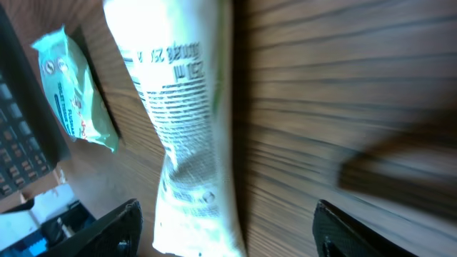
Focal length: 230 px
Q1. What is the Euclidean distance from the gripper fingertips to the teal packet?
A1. 21.3 centimeters

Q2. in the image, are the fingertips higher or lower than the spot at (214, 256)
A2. higher

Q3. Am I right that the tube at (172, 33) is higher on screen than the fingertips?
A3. yes

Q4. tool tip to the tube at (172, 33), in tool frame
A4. left by 2.0 centimeters, up by 6.7 centimeters and forward by 2.1 centimeters

